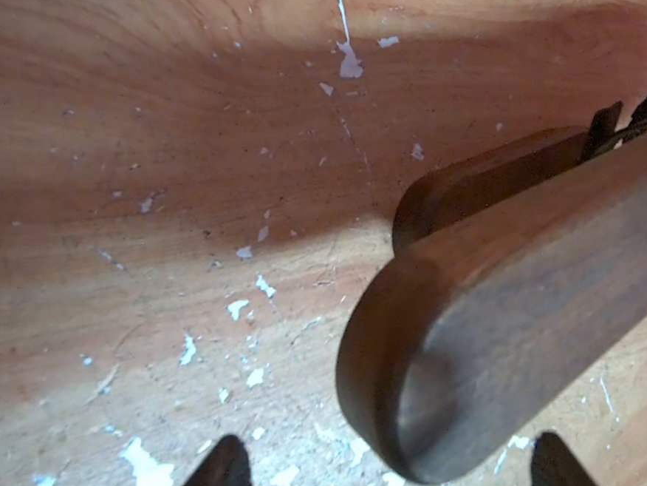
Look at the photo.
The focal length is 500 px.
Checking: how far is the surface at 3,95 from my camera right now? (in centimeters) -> About 13.7cm.
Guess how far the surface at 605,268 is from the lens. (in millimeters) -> About 125mm.
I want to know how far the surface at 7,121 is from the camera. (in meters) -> About 0.138m.
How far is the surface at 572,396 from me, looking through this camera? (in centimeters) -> About 25.3cm.
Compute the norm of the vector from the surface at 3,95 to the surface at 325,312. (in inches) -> About 4.5in.
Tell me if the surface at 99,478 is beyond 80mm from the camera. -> Yep.
